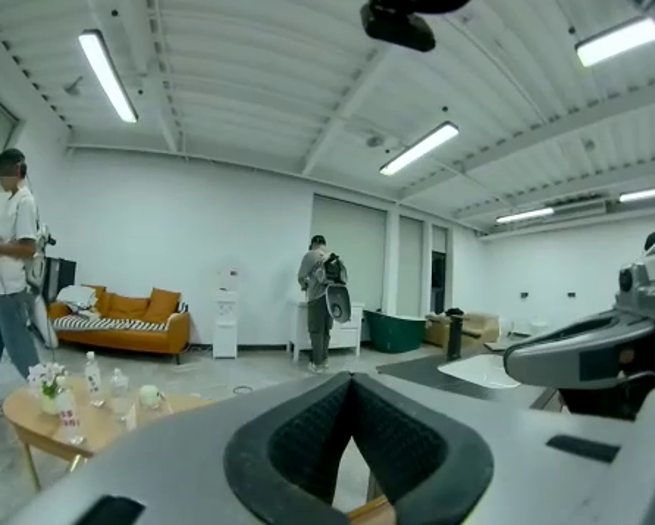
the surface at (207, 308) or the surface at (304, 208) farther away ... the surface at (304, 208)
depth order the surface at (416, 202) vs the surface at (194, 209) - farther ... the surface at (416, 202)
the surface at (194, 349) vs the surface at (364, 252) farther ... the surface at (364, 252)
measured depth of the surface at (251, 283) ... 3.0 meters
